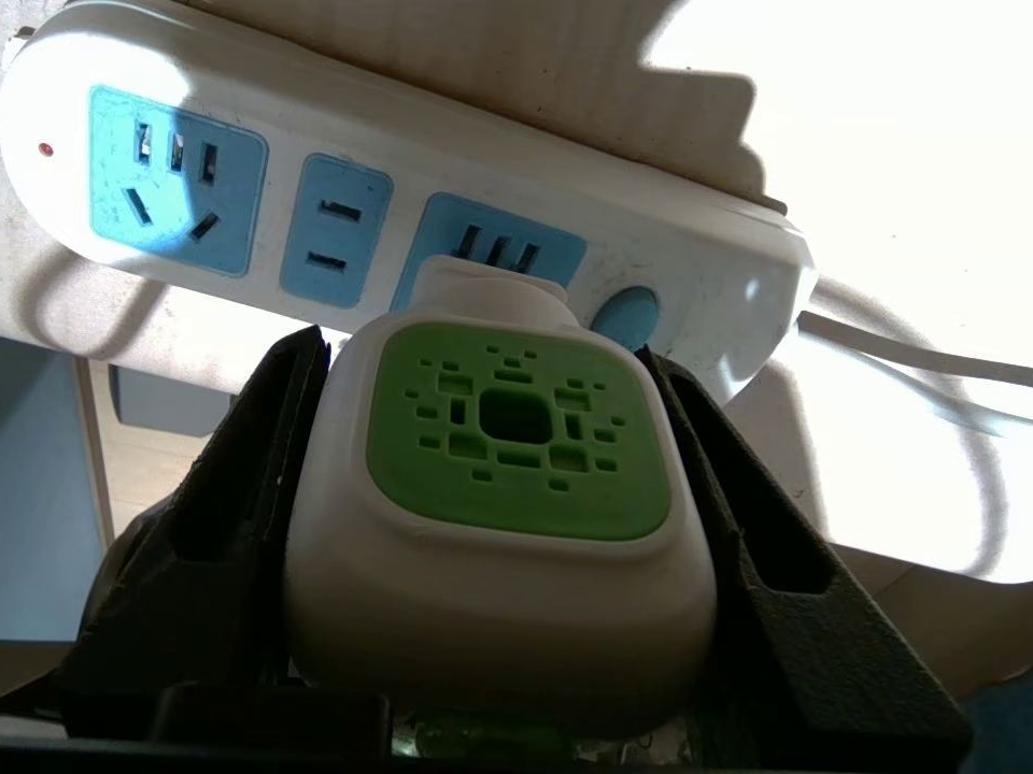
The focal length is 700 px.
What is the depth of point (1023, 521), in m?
0.233
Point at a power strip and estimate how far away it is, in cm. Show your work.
Location: (231, 165)
Endpoints: (2, 87), (775, 345)
Size in pixels = √((775 − 2)² + (345 − 87)²) = 815 px
True size ≈ 17.8 cm
Depth = focal length × true size ÷ size in pixels = 700 × 17.8 ÷ 815 = 15.3 cm
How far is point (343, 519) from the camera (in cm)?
7.8
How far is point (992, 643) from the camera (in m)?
1.180
